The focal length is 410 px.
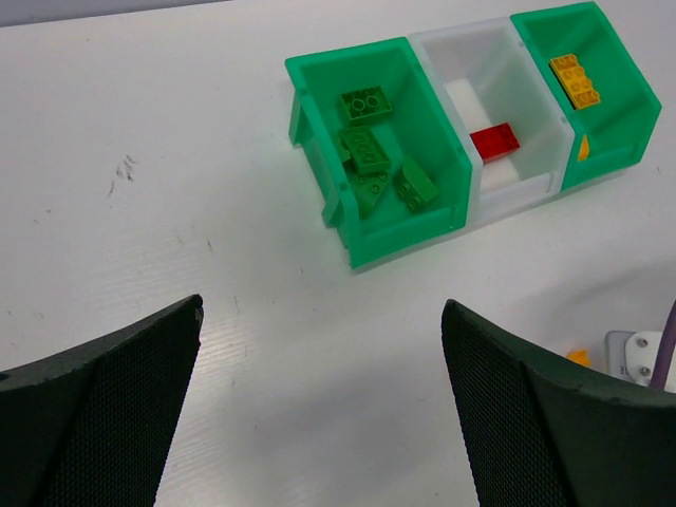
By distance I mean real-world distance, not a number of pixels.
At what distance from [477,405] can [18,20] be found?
0.511 meters

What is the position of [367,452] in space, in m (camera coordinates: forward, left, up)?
(0.348, -0.026, -0.166)

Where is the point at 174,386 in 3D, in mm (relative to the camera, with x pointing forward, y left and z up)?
(124, 49, -39)

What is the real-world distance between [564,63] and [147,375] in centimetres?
50.5

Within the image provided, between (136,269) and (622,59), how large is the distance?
528 millimetres

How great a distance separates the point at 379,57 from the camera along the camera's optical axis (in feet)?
1.244

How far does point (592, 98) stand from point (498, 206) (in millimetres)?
174

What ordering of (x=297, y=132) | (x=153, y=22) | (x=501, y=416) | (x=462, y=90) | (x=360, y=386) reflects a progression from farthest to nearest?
(x=462, y=90)
(x=153, y=22)
(x=297, y=132)
(x=360, y=386)
(x=501, y=416)

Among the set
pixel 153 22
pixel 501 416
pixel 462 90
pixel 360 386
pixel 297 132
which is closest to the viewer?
pixel 501 416

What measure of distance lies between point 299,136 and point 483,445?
34.2 cm

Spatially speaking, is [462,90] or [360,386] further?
[462,90]

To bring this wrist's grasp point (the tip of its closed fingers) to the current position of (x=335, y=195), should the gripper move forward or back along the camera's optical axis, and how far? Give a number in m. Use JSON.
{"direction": "forward", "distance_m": 0.188}

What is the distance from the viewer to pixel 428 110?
36.8 centimetres

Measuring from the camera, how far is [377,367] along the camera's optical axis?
0.369 metres

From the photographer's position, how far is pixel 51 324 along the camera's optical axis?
32.8cm

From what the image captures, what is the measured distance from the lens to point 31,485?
0.070 meters

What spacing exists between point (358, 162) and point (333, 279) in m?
0.111

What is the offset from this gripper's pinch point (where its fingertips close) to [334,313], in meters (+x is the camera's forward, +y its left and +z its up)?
(0.226, -0.004, -0.034)

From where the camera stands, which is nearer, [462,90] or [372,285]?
[372,285]

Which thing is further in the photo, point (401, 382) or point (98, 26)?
point (98, 26)

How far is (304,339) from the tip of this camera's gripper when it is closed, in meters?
0.223

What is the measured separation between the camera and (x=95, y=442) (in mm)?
84

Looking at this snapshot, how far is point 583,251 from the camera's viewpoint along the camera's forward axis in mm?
447

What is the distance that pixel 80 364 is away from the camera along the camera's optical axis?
8.5 centimetres

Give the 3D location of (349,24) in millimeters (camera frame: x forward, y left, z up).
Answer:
(471, -14, 266)

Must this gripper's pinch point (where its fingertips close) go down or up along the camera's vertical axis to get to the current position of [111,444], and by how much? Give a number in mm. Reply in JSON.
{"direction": "down", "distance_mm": 24}

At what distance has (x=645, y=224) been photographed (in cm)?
47.5
